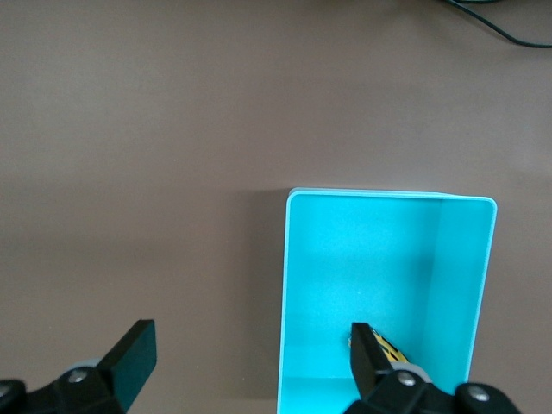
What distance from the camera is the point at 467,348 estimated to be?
16.15 inches

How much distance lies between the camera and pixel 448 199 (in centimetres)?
45.7

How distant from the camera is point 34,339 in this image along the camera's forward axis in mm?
490

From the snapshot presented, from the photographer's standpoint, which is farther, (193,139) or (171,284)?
(171,284)

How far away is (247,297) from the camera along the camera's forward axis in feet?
1.61

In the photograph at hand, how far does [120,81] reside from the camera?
0.43m

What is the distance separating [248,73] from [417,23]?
0.23 m

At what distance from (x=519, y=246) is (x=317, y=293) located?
30.9 cm

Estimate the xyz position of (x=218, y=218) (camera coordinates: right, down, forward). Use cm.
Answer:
(-8.3, 1.4, 46.7)

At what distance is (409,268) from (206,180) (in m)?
0.32

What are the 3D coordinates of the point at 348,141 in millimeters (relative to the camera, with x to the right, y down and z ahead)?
(95, -92, 455)

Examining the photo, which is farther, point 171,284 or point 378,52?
point 171,284

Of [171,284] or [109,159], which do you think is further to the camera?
[171,284]

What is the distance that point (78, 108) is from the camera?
434 millimetres

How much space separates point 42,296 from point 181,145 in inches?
11.84

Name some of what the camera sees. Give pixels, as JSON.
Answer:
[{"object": "car", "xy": [388, 348]}]

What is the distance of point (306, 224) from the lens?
47.1cm

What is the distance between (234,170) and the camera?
1.497 feet
